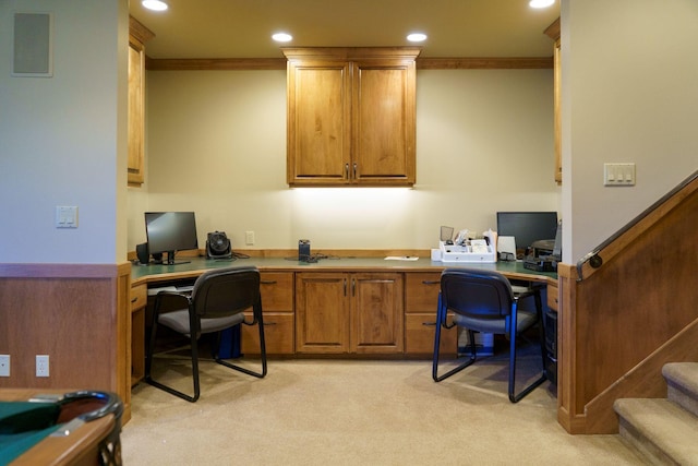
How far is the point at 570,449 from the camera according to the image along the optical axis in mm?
2197

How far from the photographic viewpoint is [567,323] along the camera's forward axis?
236 cm

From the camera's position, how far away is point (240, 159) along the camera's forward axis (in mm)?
4070

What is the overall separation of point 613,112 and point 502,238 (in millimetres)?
1601

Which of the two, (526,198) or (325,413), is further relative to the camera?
(526,198)

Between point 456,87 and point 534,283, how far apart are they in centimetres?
185

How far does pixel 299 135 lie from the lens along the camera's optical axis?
3.73 m

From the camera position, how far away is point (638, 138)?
2350 mm

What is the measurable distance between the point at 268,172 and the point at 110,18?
188 cm

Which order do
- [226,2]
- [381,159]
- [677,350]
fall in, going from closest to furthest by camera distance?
[677,350], [226,2], [381,159]

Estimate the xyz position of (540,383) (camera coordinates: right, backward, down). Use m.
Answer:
(1.24, -2.97, 0.98)

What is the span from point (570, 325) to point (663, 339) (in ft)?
1.53

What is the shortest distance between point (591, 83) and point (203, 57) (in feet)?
10.0

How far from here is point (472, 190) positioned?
403 cm

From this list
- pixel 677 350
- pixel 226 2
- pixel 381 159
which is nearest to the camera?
pixel 677 350

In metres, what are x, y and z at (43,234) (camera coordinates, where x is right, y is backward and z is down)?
(-1.59, -2.38, 0.01)

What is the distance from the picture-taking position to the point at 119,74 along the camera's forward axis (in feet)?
7.86

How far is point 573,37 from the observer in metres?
2.35

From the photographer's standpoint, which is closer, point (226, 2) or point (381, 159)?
point (226, 2)

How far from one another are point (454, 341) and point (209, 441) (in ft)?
6.24

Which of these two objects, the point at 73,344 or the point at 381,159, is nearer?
the point at 73,344

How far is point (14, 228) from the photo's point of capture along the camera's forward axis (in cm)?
237

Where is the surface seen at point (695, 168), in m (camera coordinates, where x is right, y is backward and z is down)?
(1.76, -2.34, -0.33)
